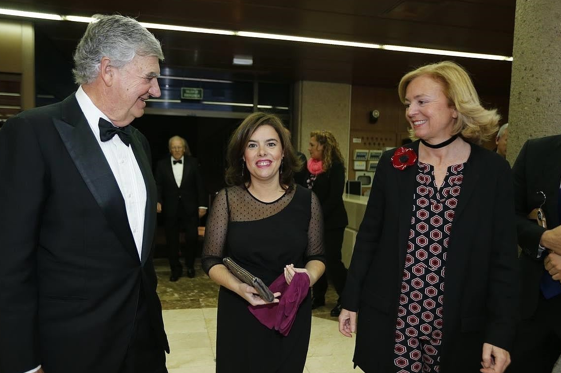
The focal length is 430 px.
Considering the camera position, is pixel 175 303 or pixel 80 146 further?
pixel 175 303

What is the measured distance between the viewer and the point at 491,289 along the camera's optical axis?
1585 mm

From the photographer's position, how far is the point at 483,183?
1591 millimetres

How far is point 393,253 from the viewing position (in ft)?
5.48

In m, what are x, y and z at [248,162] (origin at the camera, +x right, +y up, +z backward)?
(-0.15, 0.11, -2.00)

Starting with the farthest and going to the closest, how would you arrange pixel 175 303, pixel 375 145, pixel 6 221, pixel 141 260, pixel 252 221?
1. pixel 375 145
2. pixel 175 303
3. pixel 252 221
4. pixel 141 260
5. pixel 6 221

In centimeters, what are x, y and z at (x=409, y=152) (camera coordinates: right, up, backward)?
(51, 13, -172)

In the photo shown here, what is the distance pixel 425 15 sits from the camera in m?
4.71

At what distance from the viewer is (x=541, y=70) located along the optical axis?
2.29 m

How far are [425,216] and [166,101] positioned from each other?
709 cm

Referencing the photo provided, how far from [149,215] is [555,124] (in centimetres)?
204

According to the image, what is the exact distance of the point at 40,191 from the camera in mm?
1196

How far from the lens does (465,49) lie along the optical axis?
19.8 feet

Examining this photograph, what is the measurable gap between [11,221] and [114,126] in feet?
1.42

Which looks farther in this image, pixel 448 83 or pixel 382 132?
pixel 382 132

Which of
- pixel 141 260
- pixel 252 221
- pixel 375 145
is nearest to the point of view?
pixel 141 260

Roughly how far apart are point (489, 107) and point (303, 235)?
882 cm

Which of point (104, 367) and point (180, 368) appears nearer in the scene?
point (104, 367)

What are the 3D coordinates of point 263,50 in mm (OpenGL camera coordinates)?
(-253, 1932, -6102)

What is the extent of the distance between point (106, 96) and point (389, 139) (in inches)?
320

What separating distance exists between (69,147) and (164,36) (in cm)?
459

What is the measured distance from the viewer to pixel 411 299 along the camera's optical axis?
5.38 ft

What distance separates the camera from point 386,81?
816cm
